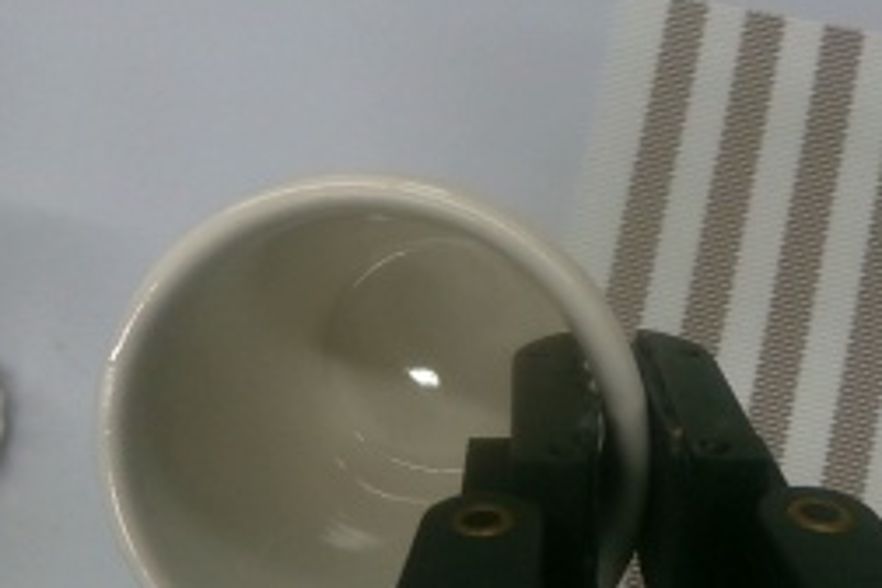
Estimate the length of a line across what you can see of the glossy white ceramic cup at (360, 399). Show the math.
Physical size: about 6.8 cm
Opposite edges: (102, 440), (631, 358)
Size in pixels = sqrt((631 - 102)^2 + (440 - 358)^2) = 535 px
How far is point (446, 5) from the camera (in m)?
0.231
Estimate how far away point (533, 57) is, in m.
0.226
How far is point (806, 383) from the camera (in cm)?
20.8
